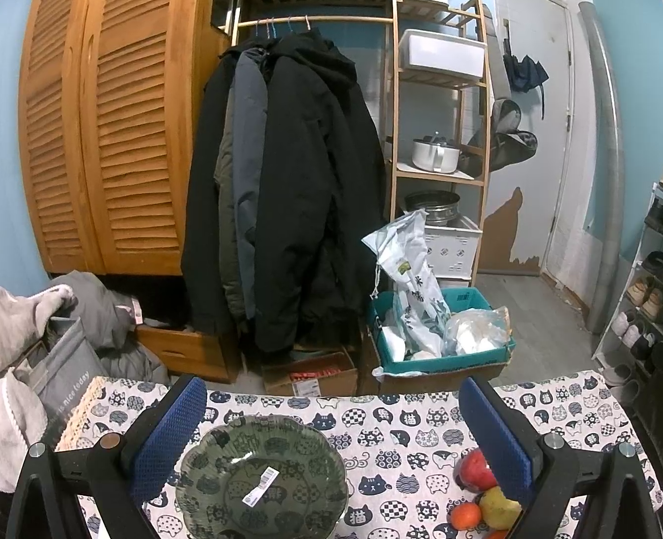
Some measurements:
> Along the viewing direction, how far away is pixel (382, 63)?
[A] 166.5 cm
[B] 92.1 cm
[B]
> How far is pixel (161, 336) from me, looking through this camera?
[A] 179.2 cm
[B] 43.9 cm
[C] 88.7 cm
[C]
> Please identify which of pixel (537, 359) and pixel (172, 226) is nearest the camera.
[A] pixel (172, 226)
[B] pixel (537, 359)
[A]
> Is pixel (362, 29) further away from the camera than pixel (324, 104)?
[A] No
[B] Yes
[B]
> Pixel (172, 226) from pixel (324, 104), distance?
[A] 80.9 cm
[B] 48.5 cm
[C] 29.0 cm
[B]
> What's the camera depth reading for pixel (472, 333)?
[A] 22.5 cm
[B] 47.7 cm
[C] 69.4 cm
[D] 32.8 cm
[C]
> Kindly provide the distance between pixel (362, 29) and pixel (382, 63).
[A] 33.3 cm
[B] 16.2 cm
[C] 7.9 cm
[D] 68.6 cm
[B]
